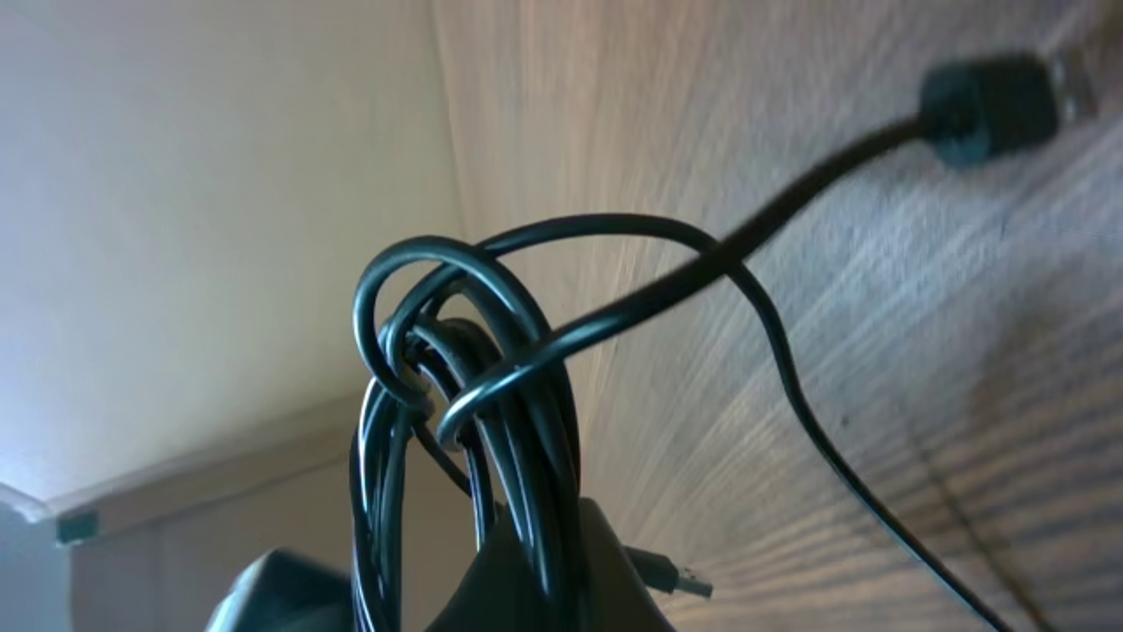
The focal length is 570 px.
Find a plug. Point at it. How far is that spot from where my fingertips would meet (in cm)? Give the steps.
Where the fingertips would meet: at (554, 523), depth ≈ 9.5 cm
Plug: at (1001, 102), depth ≈ 9.6 cm
Ahead = object depth - fingertip depth = 9.6 - 9.5 = 0.1 cm
Right of the fingertips ≈ 7.6 cm
Down from the fingertips ≈ -7.1 cm
Distance = sqrt(ahead^2 + right^2 + down^2) = sqrt(0.1^2 + 7.6^2 + (-7.1)^2) = 10.4 cm
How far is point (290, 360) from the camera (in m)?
0.87
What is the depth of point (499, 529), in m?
0.08
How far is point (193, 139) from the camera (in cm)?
53.9
